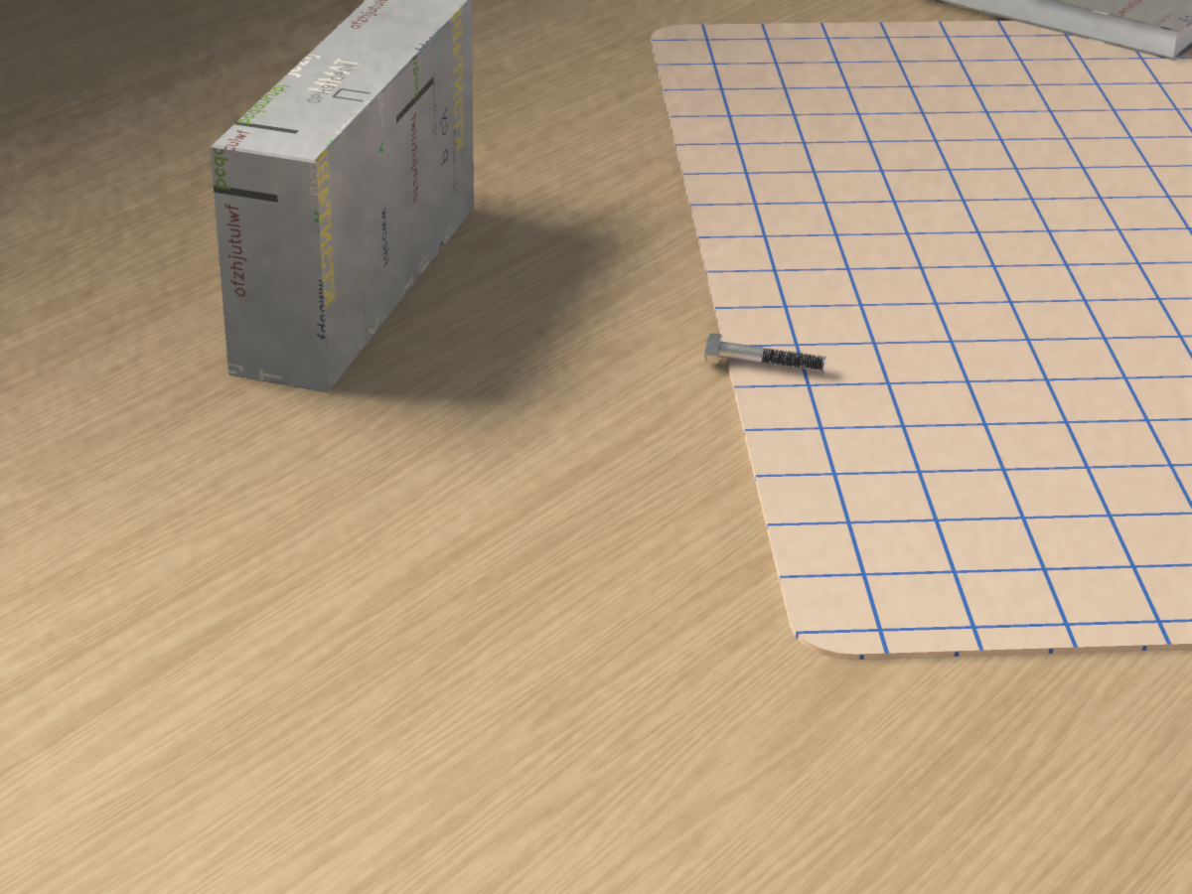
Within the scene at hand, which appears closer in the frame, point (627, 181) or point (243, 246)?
point (243, 246)

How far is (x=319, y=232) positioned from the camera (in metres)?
0.778

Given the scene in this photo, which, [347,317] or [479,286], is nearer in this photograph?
[347,317]

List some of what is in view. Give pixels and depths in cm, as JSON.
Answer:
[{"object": "box", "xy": [344, 189], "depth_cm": 79.3}]

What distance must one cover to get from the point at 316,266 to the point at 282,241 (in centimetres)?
1.4

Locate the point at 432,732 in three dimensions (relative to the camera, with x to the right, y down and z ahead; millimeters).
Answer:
(-47, 82, 656)

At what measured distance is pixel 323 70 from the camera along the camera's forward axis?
0.827 metres

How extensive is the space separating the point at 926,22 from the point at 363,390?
42.5cm

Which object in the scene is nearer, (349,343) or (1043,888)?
(1043,888)

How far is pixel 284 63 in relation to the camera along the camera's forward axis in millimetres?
1060

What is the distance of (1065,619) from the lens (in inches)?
27.71

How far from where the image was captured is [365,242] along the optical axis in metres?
0.822

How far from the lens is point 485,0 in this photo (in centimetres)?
112.9

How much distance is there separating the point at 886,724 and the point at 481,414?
20.8 centimetres

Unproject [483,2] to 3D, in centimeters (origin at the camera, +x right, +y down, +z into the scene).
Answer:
(-5.6, -21.9, 112.7)

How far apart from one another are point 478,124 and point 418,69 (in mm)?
163

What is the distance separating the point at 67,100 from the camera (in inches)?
40.15

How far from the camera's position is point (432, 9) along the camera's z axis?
878 mm
